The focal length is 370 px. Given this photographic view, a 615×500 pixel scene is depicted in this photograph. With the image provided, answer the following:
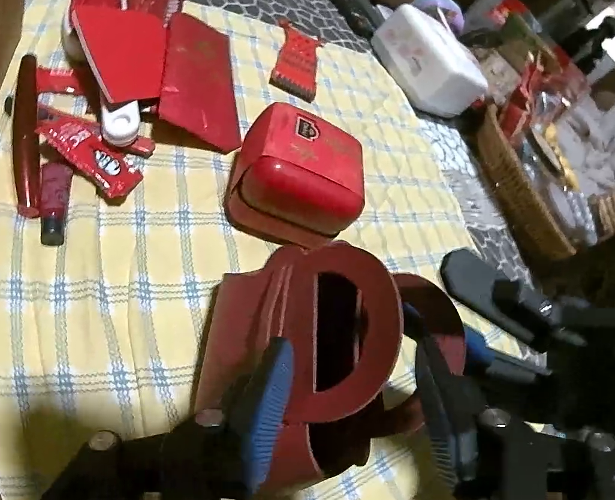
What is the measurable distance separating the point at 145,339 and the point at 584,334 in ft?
0.658

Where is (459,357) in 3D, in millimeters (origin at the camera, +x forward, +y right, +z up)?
(148, 66, -47)

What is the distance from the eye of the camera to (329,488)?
7.40 inches

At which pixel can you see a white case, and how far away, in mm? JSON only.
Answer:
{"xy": [428, 59], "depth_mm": 452}

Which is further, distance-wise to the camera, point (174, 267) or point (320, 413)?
point (174, 267)

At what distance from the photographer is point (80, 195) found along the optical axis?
191mm

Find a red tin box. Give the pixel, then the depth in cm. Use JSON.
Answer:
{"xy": [302, 172], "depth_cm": 21.3}

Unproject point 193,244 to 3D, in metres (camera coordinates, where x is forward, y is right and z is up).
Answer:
(0.223, -0.071, 0.004)

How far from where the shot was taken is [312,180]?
0.709ft

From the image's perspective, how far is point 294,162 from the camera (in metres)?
0.212

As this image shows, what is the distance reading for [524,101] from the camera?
0.507 meters

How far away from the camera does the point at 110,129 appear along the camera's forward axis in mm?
202

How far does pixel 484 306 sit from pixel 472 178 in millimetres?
447

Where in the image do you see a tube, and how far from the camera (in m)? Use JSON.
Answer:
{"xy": [56, 195], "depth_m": 0.177}

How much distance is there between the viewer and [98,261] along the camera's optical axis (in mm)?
183

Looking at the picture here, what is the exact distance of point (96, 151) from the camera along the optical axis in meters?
0.200

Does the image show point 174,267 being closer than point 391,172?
Yes

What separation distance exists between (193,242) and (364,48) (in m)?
0.458

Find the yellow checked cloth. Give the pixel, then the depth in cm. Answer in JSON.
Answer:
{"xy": [115, 286], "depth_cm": 18.4}

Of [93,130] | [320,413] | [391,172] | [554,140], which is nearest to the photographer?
[320,413]

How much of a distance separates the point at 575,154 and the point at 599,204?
81.8 centimetres
